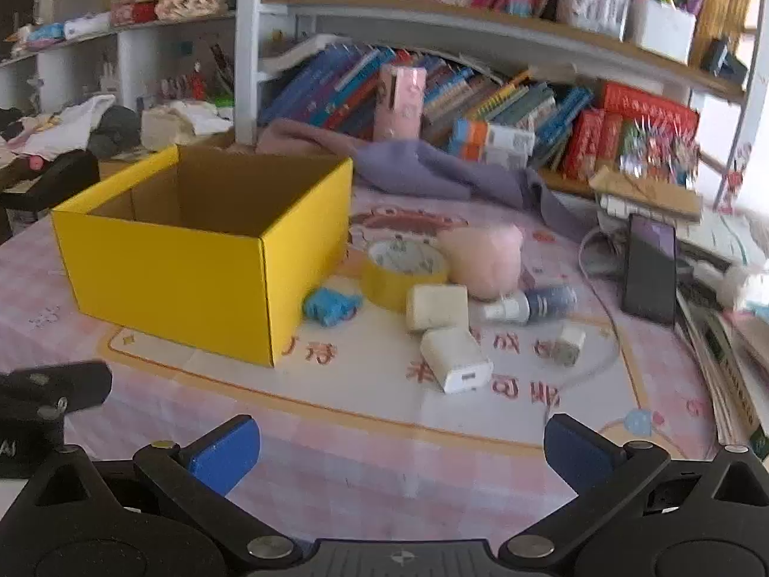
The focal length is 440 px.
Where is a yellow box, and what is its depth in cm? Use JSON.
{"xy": [189, 268], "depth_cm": 30.8}
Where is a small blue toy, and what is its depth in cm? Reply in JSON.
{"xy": [329, 304], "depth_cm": 40.0}
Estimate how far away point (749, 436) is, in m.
0.314
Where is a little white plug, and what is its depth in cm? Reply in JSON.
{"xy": [568, 344], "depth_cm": 38.7}
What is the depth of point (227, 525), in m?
0.060
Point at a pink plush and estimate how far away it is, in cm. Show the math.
Position in the image: (486, 259)
Endpoints: (448, 264), (521, 260)
Size in pixels = √((521 − 448)² + (264 − 260)²) = 73 px
True size ≈ 7.6 cm
Depth = focal length × true size / size in pixels = 440 × 7.6 / 73 = 45.8 cm
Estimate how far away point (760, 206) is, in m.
0.841
